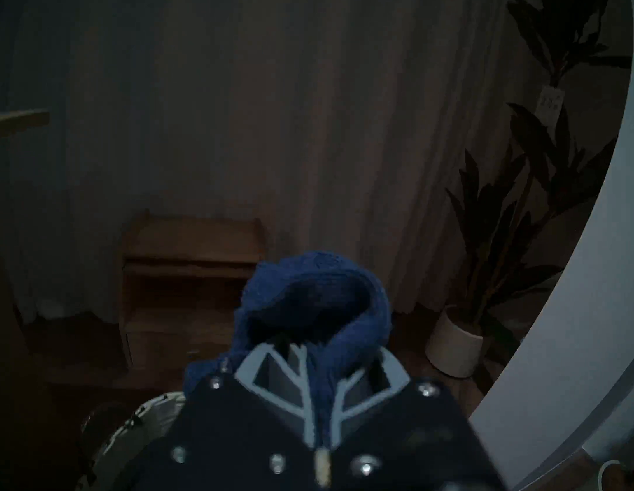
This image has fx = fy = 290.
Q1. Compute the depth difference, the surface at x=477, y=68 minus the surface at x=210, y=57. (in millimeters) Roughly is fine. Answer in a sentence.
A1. The surface at x=477, y=68 is farther by 163 mm.

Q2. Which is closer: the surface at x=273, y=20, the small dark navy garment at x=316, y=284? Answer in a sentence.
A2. The small dark navy garment at x=316, y=284 is in front.

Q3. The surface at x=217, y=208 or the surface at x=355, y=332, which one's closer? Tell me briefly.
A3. the surface at x=355, y=332

